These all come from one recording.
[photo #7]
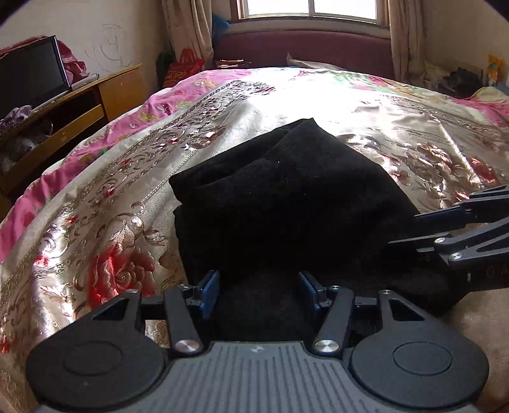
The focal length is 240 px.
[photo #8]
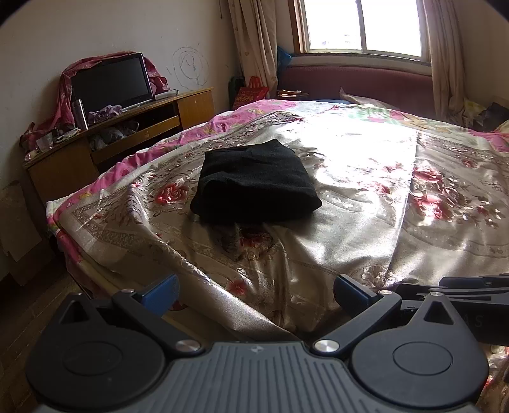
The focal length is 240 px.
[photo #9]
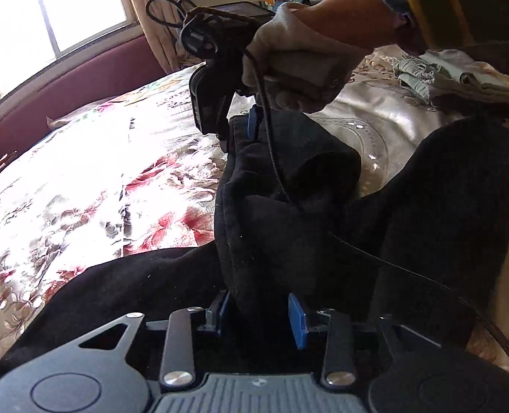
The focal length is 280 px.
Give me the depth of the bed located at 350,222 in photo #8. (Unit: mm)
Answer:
Approximately 349 millimetres.
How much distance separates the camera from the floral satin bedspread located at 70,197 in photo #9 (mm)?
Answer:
Approximately 397 millimetres.
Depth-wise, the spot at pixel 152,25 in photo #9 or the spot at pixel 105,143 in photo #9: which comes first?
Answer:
The spot at pixel 105,143 in photo #9.
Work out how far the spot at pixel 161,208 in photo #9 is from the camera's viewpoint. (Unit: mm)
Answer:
Approximately 312 millimetres.
